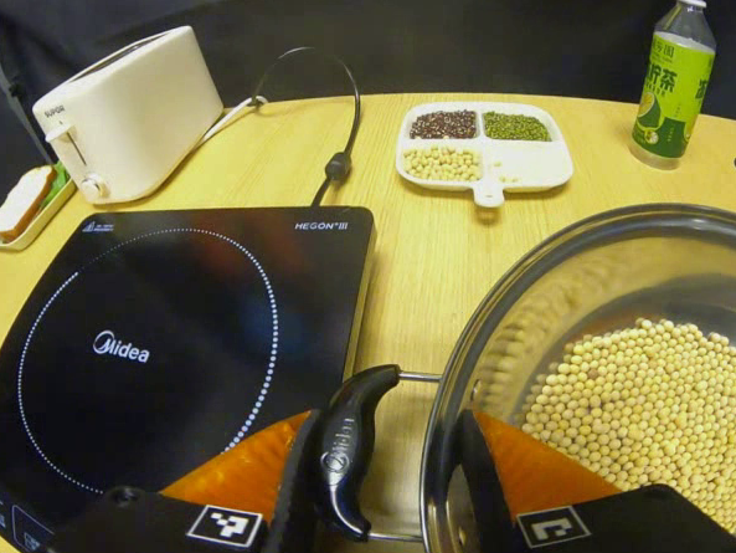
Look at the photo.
> Give the depth of point x=442, y=533 relative to the camera.
10.0 centimeters
> What is the direct line distance between point x=332, y=249 and point x=264, y=408?
10.4 centimeters
> camera to point x=135, y=445 distance pls
14.6 centimeters
> Is the camera closer to point x=447, y=57 than to point x=332, y=249?
no
> How far off is point x=264, y=408 from whoever took this picture?
15.7 centimeters
> I want to know how far point x=437, y=61 is from the camera.
45.2 centimeters
